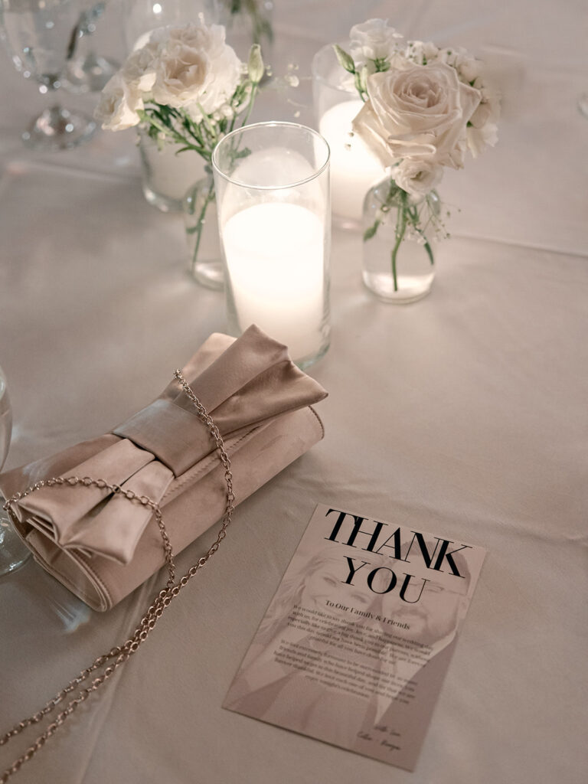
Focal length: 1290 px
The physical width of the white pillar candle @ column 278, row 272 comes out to 71 mm.
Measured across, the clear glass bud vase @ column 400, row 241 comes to 56 mm.
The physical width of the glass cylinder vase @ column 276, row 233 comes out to 81 mm.
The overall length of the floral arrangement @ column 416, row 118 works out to 173 mm.
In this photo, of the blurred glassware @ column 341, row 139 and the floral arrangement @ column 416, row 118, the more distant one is the blurred glassware.
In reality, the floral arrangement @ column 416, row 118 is 104 mm wide.
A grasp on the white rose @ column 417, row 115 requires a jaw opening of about 87 mm.
